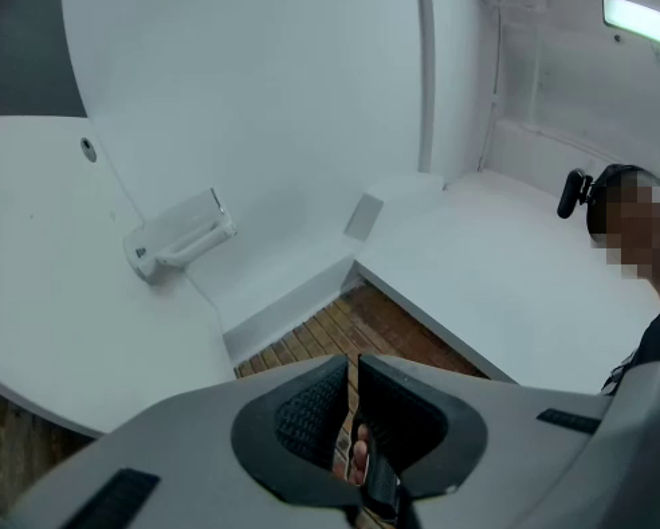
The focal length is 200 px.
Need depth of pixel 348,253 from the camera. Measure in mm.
roughly 864 millimetres
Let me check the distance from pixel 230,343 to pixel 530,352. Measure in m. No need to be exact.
roughly 1.05 metres
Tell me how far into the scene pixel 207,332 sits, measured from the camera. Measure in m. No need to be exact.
roughly 0.56 metres
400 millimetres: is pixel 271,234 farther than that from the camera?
yep
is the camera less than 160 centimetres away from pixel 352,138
yep
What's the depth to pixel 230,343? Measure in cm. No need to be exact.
roughly 71 centimetres
